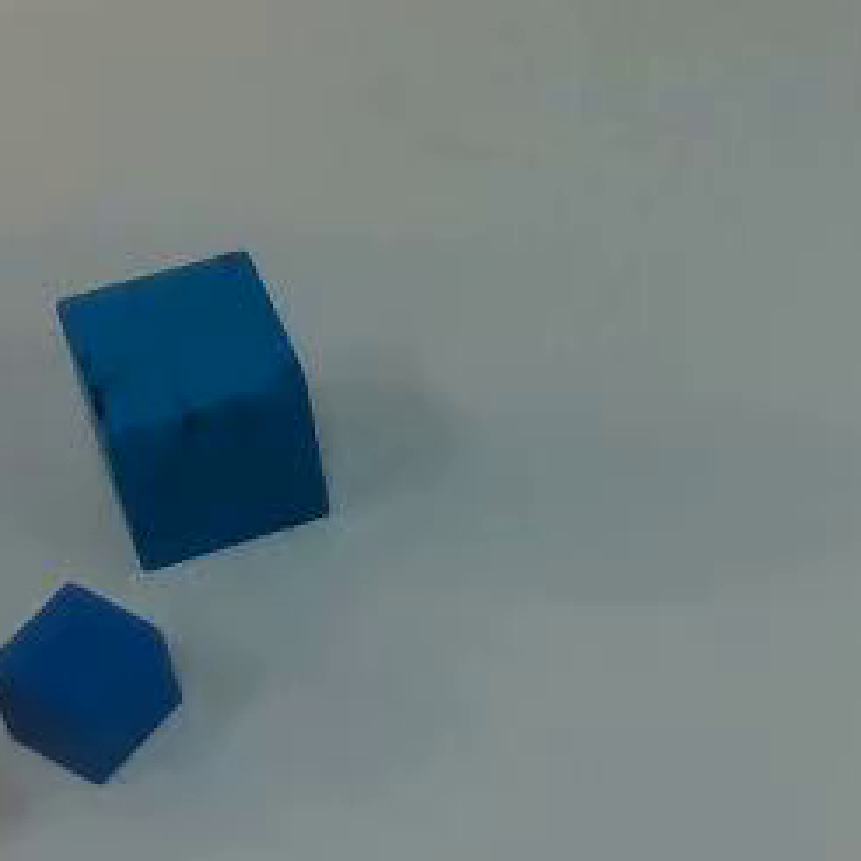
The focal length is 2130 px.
Find the true width of the blue cube at pixel <82, 680>. Answer in cm.
~4.0 cm
Quick check: width of the large blue block at pixel <190, 376>, in cm?
~4.9 cm
Could you estimate how far the blue cube at pixel <82, 680> is from the camera, in cm?
~46.7 cm
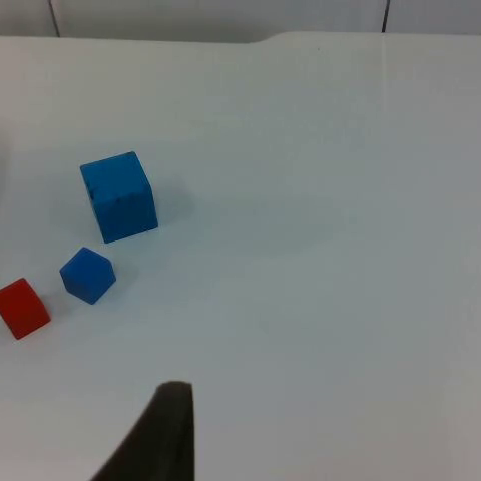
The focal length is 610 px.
Find the true width of the red block. Answer in cm.
~2.9 cm
Could you estimate how far the blue cube at pixel <118, 189> is from the camera, in cm?
~49.4 cm
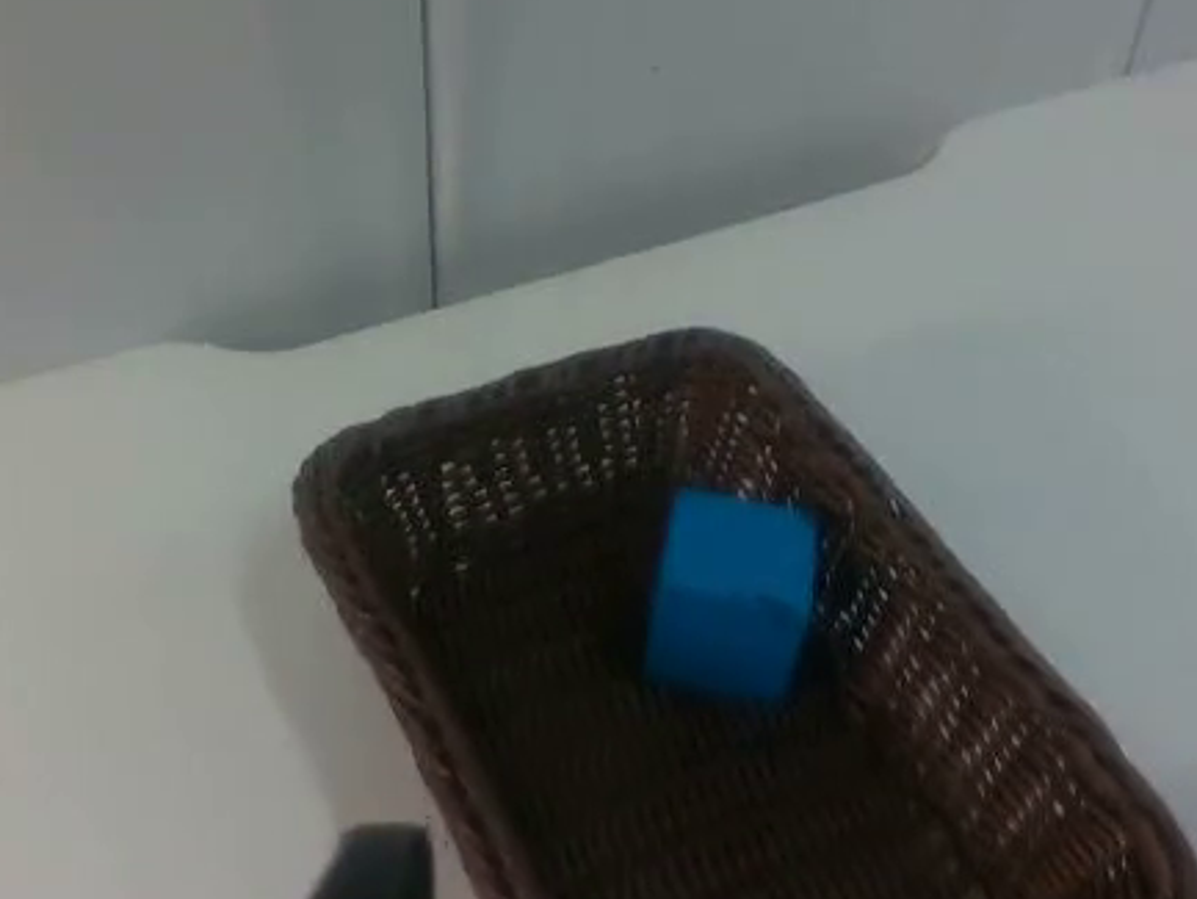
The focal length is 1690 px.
Could you estimate how far the blue cube at pixel <731, 615> is from the camera, in cm?
~55.9 cm
